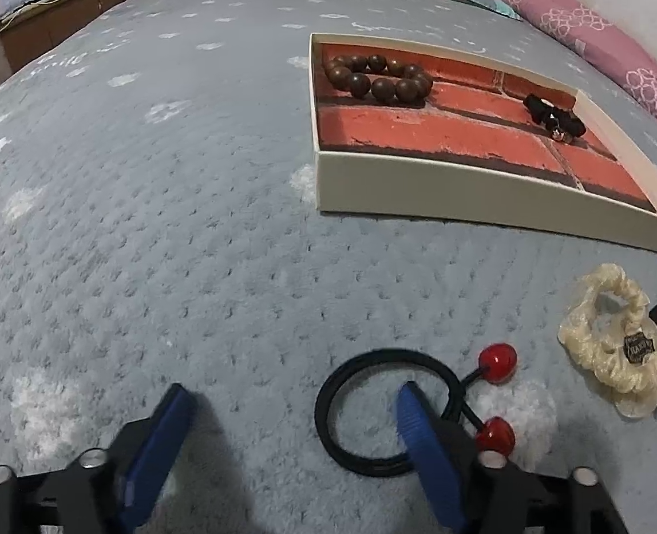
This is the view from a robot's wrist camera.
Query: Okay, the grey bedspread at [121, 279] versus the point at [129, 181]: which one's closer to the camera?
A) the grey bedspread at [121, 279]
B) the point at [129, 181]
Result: A) the grey bedspread at [121, 279]
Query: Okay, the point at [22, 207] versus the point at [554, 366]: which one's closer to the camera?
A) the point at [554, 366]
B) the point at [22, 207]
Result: A) the point at [554, 366]
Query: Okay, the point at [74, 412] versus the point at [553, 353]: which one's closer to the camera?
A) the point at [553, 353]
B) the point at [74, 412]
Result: B) the point at [74, 412]
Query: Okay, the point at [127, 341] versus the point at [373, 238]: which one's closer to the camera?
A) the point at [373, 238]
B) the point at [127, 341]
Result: B) the point at [127, 341]
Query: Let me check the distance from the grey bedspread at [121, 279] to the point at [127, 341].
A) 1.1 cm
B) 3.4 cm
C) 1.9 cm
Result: B) 3.4 cm
